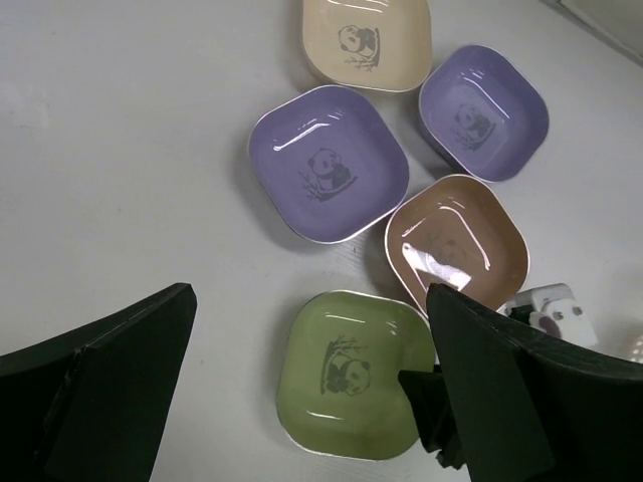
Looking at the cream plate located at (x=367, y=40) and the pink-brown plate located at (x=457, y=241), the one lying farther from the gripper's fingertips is the cream plate.
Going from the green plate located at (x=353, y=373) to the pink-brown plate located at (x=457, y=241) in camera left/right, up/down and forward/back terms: 12 cm right, 13 cm up and 5 cm forward.
